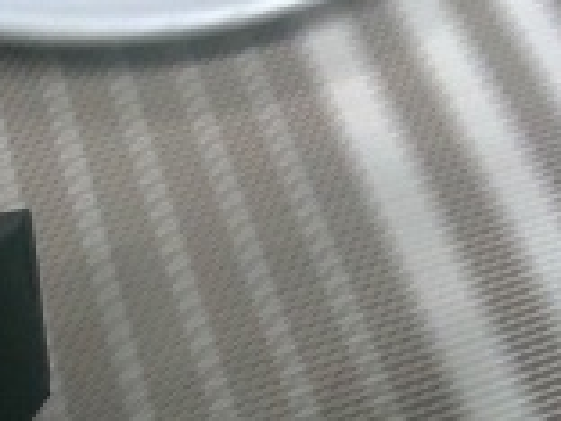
Measure how far the point at (249, 124) and the point at (343, 390) are from each other. [mm] Return JSON.
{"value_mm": 58}
Give the depth of the point at (271, 206) relative to the camera. [mm] Return JSON.
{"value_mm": 151}
At what distance from the camera does the point at (343, 390) appear, in mm? Return JSON.
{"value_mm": 134}
